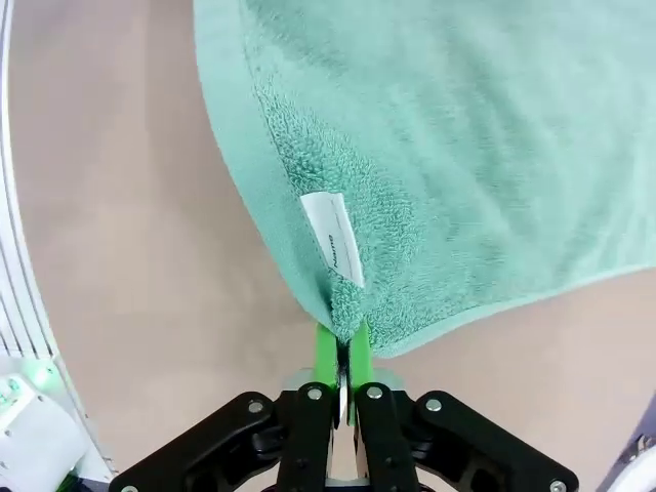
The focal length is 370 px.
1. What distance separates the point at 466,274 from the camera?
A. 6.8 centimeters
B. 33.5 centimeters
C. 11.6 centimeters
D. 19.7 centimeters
D
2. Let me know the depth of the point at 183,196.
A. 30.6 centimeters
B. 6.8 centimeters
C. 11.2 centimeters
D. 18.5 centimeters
D
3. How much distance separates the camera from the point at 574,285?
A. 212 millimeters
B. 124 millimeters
A
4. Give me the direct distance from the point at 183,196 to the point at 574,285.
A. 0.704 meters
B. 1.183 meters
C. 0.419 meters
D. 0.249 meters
D
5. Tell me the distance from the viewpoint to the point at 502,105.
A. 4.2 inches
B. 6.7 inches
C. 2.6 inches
B
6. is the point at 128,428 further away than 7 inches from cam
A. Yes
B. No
A
